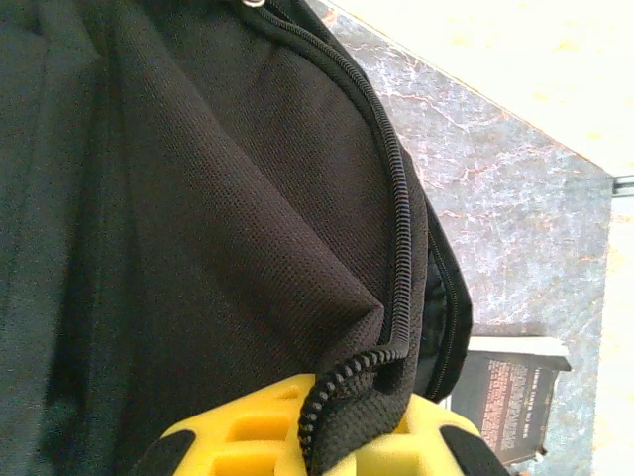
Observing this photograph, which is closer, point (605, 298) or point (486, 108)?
point (486, 108)

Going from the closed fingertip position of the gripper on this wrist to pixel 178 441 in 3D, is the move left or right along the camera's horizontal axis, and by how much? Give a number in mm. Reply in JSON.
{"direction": "left", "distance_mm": 22}

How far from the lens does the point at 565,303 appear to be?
0.52 meters

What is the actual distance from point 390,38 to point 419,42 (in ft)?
0.10

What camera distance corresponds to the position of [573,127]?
0.49 meters

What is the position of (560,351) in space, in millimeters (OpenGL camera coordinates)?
(297, -135, -462)

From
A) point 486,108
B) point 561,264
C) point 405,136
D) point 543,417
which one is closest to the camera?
point 405,136

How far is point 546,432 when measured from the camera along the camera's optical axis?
19.58 inches

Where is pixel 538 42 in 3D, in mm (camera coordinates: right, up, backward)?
(201, 175, -344)

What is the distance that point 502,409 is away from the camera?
41.6 cm

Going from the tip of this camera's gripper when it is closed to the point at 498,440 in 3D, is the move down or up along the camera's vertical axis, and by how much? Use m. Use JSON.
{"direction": "down", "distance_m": 0.184}

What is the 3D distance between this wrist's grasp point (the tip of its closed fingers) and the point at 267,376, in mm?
13

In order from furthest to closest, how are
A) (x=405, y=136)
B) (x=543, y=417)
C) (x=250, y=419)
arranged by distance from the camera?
(x=543, y=417)
(x=405, y=136)
(x=250, y=419)

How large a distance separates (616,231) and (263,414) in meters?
0.79

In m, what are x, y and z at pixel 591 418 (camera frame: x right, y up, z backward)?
(0.411, -0.265, -0.568)

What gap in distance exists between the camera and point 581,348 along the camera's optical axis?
1.804 feet

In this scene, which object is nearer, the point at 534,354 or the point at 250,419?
the point at 250,419

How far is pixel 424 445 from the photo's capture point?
0.06 m

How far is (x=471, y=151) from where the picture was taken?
40.6 cm

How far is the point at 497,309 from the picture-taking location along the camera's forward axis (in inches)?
17.07

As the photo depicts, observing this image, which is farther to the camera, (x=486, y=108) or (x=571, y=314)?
(x=571, y=314)

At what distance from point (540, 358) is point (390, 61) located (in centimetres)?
36.4

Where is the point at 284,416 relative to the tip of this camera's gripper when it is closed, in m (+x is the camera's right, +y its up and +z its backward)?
(-0.006, 0.002, 0.023)

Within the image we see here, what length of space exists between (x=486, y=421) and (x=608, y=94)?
37.0 cm

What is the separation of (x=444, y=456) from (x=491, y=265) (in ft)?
1.35

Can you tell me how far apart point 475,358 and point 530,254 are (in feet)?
0.55

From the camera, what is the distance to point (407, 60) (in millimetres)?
354
